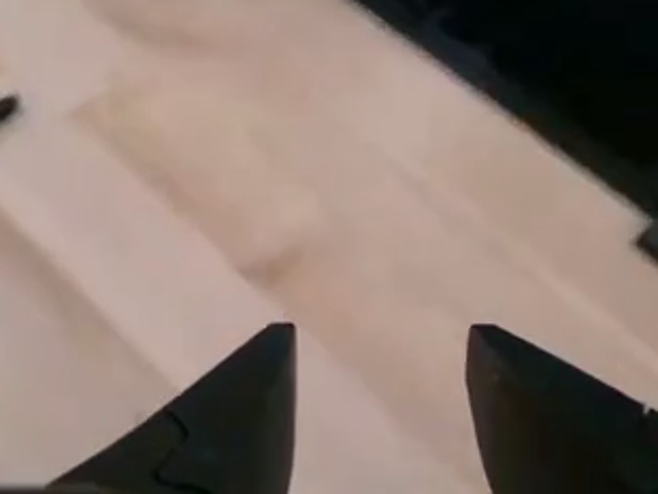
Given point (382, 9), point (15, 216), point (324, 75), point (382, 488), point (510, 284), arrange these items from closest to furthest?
1. point (382, 488)
2. point (15, 216)
3. point (510, 284)
4. point (324, 75)
5. point (382, 9)

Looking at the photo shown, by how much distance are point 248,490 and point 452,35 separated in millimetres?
308

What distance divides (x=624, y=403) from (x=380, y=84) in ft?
0.842

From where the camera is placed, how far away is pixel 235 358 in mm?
93

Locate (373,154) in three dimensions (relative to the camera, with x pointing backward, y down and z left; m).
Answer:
(-0.291, -0.039, -0.019)

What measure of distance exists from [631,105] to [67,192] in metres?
0.260

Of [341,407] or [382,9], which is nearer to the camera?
[341,407]

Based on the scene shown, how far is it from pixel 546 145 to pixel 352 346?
5.57 inches

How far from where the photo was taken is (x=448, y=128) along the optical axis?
308 millimetres

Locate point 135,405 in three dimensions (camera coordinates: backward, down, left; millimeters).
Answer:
(-215, 50, 61)

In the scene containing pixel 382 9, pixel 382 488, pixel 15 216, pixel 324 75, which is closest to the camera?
pixel 382 488

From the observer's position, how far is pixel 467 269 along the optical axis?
0.876 feet

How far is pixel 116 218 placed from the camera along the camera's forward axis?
25.0 cm

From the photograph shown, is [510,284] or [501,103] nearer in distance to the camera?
[510,284]

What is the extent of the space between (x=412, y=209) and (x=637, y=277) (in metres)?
0.096

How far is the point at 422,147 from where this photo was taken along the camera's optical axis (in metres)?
0.298

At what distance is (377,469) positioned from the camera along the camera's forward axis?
8.59 inches

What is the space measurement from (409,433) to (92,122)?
17.0 cm

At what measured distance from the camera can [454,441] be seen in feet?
0.747

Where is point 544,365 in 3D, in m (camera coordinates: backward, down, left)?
(-0.088, 0.015, -0.027)

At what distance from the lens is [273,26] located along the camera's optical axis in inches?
12.74

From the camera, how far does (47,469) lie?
7.88 inches
